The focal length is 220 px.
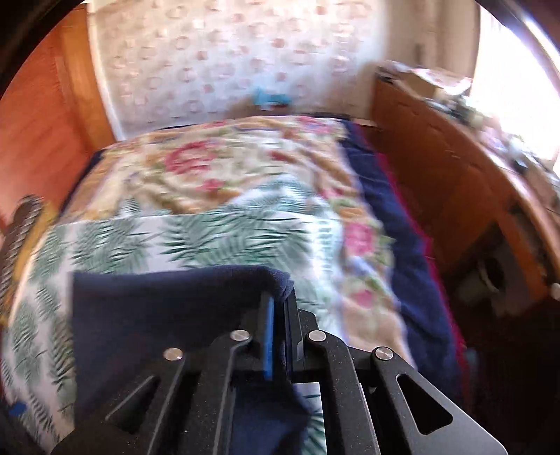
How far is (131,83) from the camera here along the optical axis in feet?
4.02

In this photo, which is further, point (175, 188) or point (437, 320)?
point (175, 188)

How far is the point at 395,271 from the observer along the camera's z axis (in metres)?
0.50

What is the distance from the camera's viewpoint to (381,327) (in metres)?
0.42

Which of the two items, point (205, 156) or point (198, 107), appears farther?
point (198, 107)

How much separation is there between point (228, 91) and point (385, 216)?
1568 millimetres

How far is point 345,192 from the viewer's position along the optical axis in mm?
677

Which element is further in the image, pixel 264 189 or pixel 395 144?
pixel 395 144

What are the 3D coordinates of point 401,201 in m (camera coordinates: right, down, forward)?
(0.419, -0.136, 0.658)

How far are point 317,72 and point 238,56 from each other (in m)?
0.62

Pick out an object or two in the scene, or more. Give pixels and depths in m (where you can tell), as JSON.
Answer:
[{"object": "floral blanket", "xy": [245, 165], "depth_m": 0.789}, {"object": "garment", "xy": [168, 315]}]

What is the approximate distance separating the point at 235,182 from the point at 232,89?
1253 mm

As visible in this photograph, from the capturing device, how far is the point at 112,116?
4.666ft

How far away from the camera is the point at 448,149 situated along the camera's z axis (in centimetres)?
79.6

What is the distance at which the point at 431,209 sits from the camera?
1.02m

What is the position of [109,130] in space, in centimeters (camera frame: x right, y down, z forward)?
(-162.8, -108.2, 147.8)

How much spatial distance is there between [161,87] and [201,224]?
1.89 metres

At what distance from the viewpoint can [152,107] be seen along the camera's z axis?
1.46 meters
